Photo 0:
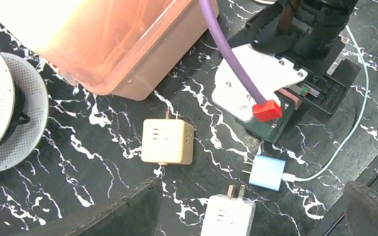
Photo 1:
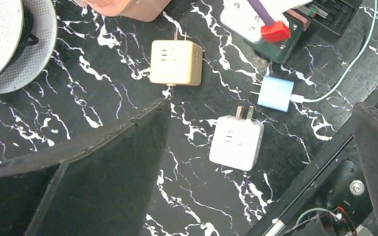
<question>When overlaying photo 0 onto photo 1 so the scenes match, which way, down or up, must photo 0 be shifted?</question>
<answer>up</answer>
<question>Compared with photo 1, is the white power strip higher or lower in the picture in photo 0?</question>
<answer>lower</answer>
